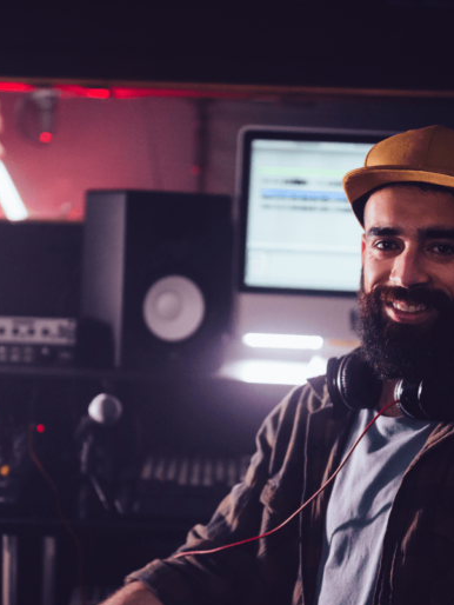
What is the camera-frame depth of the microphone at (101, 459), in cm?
147.2
